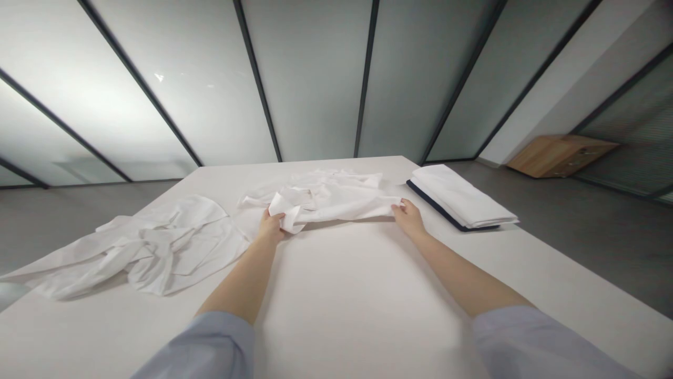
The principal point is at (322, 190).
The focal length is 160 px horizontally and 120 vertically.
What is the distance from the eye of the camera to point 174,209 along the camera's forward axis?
590 mm

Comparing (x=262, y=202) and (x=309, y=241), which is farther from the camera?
(x=262, y=202)

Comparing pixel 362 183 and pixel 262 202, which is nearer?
pixel 262 202

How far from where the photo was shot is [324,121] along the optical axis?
6.037ft

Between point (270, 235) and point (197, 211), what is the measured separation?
0.36m

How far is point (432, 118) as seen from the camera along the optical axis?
1.88 m

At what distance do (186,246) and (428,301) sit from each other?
0.59m

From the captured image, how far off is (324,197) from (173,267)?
458mm

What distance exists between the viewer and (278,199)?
19.48 inches

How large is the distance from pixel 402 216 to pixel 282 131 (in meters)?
1.86

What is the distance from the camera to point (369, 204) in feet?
1.56

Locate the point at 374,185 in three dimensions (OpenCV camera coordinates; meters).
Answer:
(0.199, -0.024, 0.623)

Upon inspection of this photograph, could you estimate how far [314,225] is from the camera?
499mm

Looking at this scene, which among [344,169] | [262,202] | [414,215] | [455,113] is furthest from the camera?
[455,113]

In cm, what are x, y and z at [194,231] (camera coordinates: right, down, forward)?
(-37.6, 16.0, 48.1)

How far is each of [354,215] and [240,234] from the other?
1.098ft

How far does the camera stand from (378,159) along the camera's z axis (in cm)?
95.0

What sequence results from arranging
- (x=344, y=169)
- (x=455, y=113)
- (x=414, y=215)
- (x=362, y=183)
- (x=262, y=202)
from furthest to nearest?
1. (x=455, y=113)
2. (x=344, y=169)
3. (x=362, y=183)
4. (x=262, y=202)
5. (x=414, y=215)

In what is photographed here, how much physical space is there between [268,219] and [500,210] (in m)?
0.63

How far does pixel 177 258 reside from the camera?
41.2 cm

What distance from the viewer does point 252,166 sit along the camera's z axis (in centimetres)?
88.7

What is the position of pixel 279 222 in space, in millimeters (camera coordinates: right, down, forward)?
(-116, 113, 442)

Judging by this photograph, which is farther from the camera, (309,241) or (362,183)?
(362,183)
